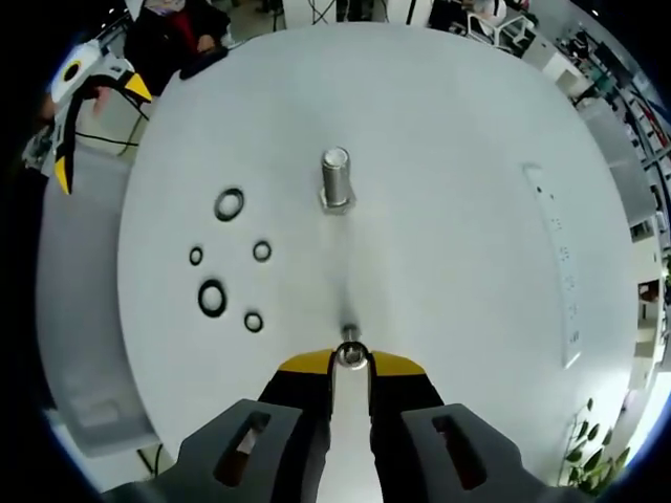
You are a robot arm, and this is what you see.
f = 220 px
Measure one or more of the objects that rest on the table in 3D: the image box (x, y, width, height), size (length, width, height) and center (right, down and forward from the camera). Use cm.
1. large silver bolt: [320, 147, 35, 68], [3.0, 2.3, 6.6], [0.1, -4.9, 16.3] cm

